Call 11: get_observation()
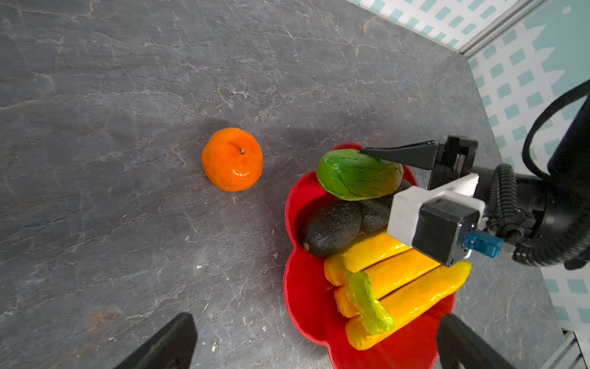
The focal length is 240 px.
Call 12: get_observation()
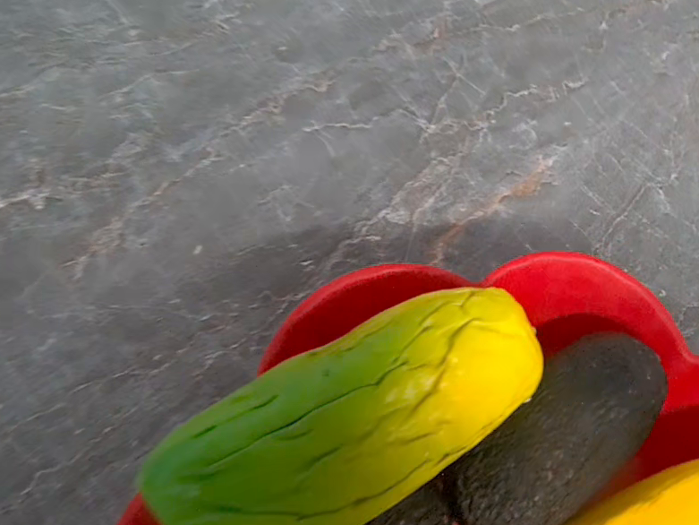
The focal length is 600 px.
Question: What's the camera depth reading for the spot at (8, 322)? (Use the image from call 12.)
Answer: 25.8cm

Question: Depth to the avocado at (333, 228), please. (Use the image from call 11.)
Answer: 25.3cm

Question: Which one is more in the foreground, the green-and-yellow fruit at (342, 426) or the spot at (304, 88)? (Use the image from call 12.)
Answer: the green-and-yellow fruit at (342, 426)

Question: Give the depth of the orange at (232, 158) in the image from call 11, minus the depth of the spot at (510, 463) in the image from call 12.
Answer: 4.2cm

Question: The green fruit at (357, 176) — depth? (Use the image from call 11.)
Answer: 24.1cm

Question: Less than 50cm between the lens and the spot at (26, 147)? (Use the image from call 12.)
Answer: yes

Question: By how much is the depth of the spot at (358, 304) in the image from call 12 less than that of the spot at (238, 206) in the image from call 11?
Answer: 6.1cm

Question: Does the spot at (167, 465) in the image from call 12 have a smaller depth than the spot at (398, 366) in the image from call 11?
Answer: yes

